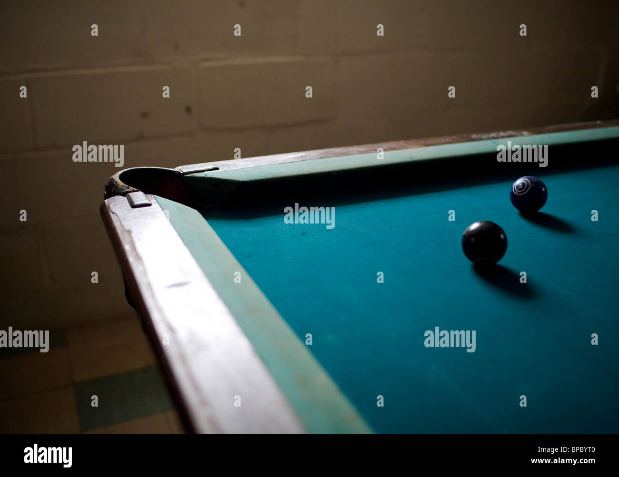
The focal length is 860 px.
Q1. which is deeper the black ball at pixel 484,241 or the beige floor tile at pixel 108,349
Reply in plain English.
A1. That's the beige floor tile.

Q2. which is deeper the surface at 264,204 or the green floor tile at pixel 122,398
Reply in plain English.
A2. That's the green floor tile at pixel 122,398.

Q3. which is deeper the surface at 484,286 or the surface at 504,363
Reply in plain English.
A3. That's the surface at 484,286.

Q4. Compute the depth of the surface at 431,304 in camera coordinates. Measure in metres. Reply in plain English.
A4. 1.17 m from the camera.

